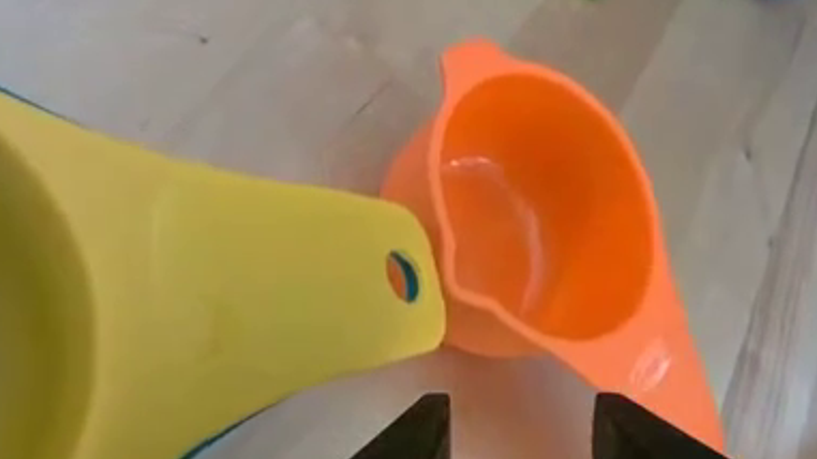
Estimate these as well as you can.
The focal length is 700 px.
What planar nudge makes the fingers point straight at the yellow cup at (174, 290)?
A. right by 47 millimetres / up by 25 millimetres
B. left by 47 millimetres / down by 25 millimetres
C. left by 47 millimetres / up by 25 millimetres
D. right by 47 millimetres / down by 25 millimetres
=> C
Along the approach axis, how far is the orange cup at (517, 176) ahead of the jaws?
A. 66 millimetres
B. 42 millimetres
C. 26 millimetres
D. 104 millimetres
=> D
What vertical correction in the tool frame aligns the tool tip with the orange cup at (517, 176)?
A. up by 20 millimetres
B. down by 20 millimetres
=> A
